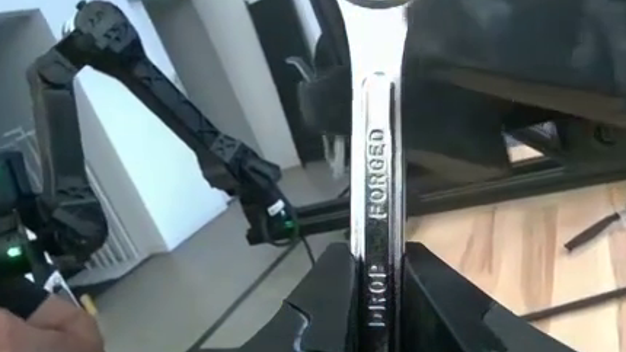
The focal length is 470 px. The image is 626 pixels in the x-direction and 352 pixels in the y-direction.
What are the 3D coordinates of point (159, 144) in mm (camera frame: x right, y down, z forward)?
(-1225, -251, 3908)

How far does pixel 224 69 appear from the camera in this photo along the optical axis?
14.747ft

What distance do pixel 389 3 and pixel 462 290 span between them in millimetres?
63

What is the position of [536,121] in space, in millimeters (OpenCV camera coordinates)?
(72, -18, 146)

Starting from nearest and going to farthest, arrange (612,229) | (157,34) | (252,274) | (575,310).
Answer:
(575,310), (612,229), (252,274), (157,34)

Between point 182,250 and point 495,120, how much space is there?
4.031 metres

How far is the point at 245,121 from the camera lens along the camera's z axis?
14.980 ft

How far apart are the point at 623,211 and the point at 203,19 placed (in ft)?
14.607

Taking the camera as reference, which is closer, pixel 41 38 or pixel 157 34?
pixel 41 38

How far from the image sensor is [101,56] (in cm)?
62.6

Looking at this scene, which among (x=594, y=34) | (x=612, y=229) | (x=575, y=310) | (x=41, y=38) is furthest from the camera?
(x=41, y=38)

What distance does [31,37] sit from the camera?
3.400 metres

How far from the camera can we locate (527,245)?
1.454 ft

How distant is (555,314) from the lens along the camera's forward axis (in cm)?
33.9

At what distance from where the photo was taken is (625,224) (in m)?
0.405

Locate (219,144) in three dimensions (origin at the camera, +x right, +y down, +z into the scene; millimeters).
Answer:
(-136, -46, 711)

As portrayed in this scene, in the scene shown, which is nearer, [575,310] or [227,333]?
[575,310]

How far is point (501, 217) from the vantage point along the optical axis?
51.8cm

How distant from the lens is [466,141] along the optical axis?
131mm

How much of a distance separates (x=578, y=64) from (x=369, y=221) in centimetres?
4.8

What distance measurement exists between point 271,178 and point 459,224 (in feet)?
1.069

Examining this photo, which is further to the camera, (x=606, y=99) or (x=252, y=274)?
(x=252, y=274)

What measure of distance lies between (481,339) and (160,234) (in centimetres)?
395.9
